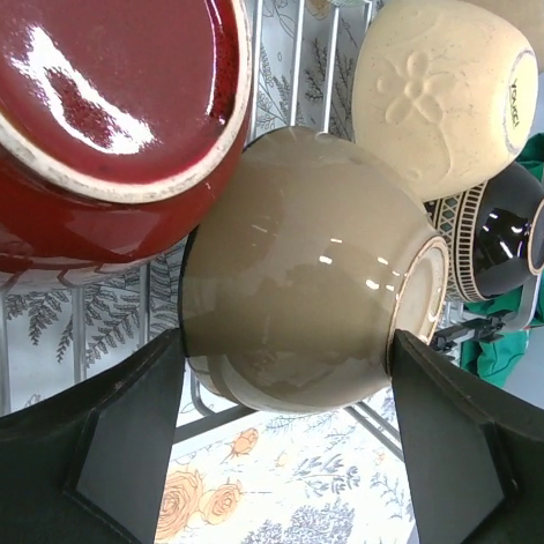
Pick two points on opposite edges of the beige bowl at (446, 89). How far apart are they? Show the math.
Real span ≈ 9.6 cm
Edge pixels: (354, 100), (536, 100)
Apparent span = 536 - 354 = 182 px
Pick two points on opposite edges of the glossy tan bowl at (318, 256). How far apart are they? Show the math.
Real span ≈ 9.2 cm
Edge pixels: (241, 403), (384, 167)
Apparent span = √((384 - 241)² + (403 - 167)²) = 276 px
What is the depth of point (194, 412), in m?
0.25
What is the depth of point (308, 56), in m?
0.26
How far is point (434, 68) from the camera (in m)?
0.21
